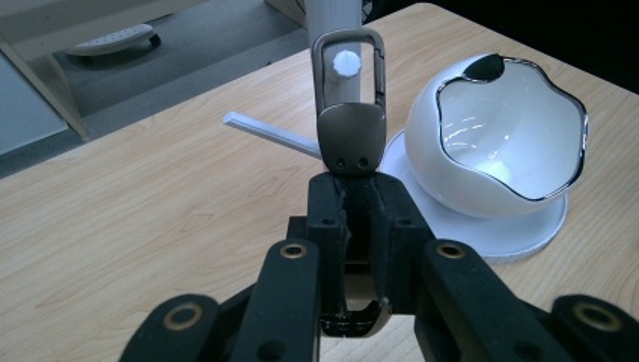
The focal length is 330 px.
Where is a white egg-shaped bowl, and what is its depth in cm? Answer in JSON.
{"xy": [498, 124], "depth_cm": 30.3}
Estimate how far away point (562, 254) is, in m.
0.273
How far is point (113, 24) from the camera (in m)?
1.171
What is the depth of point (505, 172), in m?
0.302
